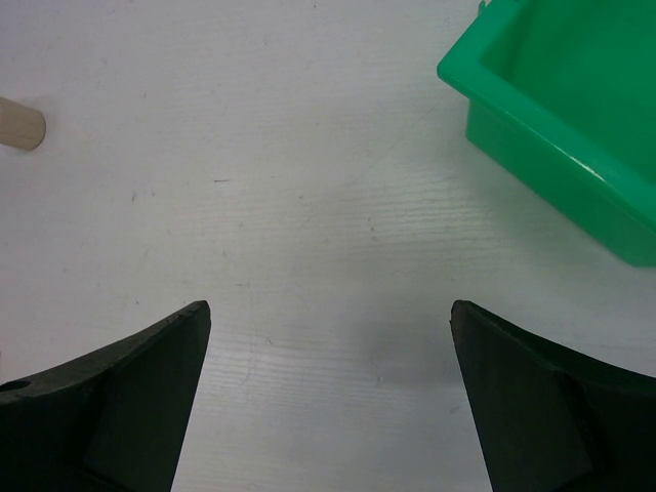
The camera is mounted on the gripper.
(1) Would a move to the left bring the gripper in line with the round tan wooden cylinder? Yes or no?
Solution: yes
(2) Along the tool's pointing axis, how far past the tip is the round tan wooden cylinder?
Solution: 5.8 inches
